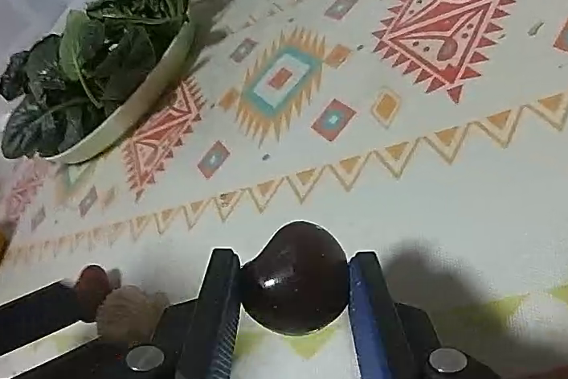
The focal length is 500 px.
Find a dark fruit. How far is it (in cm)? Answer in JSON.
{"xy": [296, 278], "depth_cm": 11.3}
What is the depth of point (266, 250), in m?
0.12
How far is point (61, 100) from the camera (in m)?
0.34
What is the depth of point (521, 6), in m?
0.20
